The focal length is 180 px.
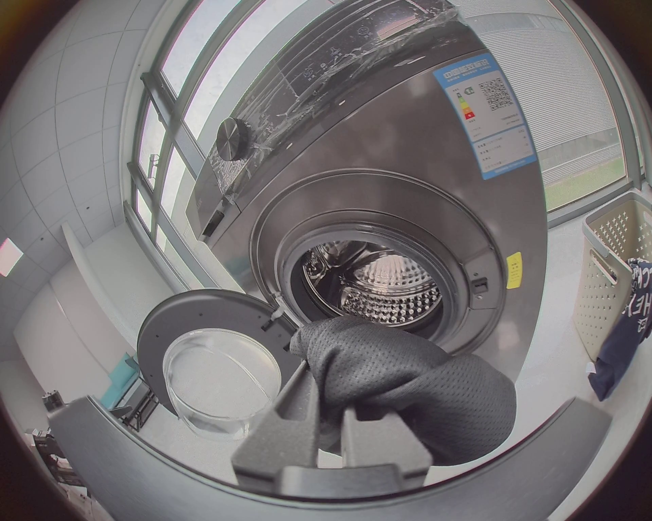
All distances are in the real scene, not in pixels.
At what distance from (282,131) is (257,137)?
3.6 cm

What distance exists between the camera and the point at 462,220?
159 millimetres

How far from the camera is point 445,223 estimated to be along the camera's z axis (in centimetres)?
17.1

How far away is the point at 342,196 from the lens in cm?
20.5

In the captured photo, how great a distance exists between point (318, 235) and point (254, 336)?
11.23 inches

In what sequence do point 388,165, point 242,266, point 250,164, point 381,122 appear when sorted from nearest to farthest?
point 381,122
point 388,165
point 250,164
point 242,266

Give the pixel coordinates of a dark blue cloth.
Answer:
(625, 326)

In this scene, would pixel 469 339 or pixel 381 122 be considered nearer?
pixel 381 122

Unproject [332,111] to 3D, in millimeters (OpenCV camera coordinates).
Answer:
(6, -147, 142)

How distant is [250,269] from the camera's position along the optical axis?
0.36m

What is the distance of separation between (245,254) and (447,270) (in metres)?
0.35

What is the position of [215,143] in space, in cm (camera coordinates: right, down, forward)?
(-17.4, -18.3, 21.7)

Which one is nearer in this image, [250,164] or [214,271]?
[250,164]

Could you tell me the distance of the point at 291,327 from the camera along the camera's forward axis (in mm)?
410

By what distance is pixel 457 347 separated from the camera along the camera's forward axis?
0.873 feet

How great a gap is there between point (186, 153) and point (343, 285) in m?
1.60

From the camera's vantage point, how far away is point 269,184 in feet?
0.73

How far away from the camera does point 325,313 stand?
0.44 metres
